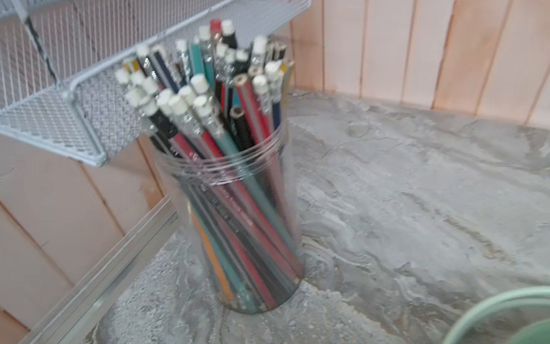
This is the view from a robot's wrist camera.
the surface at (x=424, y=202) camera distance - 32.9 centimeters.
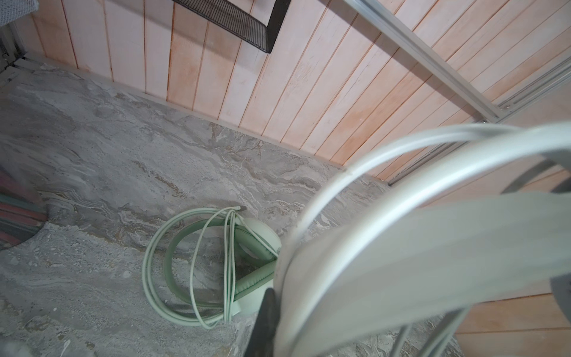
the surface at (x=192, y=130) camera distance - 50.8 centimeters.
